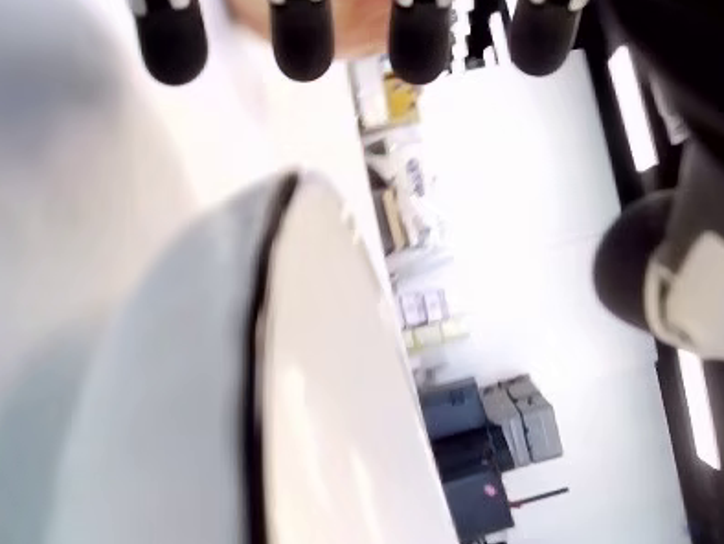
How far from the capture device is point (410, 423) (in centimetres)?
17.9

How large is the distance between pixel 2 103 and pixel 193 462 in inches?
2.49

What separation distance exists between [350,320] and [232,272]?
0.095 metres

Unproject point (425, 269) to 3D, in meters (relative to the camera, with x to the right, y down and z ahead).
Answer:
(0.329, -0.015, 4.030)

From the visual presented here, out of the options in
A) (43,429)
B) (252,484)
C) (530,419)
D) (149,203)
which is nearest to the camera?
(252,484)

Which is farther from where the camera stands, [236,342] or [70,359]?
[70,359]

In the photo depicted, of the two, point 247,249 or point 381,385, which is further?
point 381,385

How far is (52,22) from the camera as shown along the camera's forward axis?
0.106 metres

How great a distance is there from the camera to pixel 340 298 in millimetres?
151

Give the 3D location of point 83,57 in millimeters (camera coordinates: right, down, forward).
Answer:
(-47, -36, 118)

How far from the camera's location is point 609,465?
12.613ft

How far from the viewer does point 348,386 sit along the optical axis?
0.161m

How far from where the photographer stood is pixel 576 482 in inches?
152.08

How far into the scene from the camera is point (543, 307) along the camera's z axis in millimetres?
3953

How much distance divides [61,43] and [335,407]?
92 mm

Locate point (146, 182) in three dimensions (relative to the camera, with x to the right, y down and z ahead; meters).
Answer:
(-0.041, -0.017, 0.142)

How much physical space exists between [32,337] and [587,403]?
403.9 centimetres

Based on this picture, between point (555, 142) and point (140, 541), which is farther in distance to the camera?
point (555, 142)

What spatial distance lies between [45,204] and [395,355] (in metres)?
0.095

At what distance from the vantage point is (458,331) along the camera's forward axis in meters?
4.015

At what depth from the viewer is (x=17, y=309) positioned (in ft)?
0.275

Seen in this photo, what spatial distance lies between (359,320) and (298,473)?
0.034 m

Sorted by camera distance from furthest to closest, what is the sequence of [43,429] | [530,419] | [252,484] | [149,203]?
[530,419], [149,203], [43,429], [252,484]
